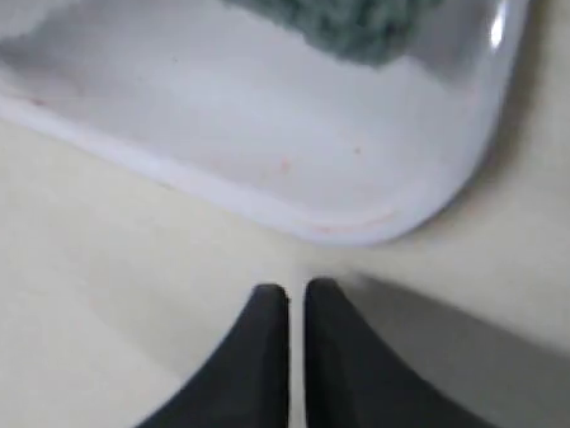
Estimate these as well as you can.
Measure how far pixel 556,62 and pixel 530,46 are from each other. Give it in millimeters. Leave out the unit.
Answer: 5
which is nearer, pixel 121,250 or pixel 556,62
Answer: pixel 556,62
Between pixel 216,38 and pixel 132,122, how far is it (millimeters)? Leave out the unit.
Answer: 33
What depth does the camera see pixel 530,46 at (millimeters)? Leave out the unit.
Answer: 98
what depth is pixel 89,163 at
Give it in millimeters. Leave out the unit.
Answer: 169
